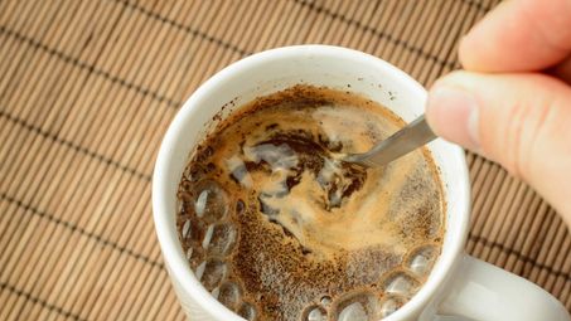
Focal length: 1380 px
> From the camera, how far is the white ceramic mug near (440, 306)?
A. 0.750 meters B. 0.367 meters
B. 0.367 meters
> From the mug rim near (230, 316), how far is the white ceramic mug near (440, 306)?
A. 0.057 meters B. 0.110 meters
A. 0.057 meters
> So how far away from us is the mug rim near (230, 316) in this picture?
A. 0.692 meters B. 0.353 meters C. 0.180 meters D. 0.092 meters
B. 0.353 meters
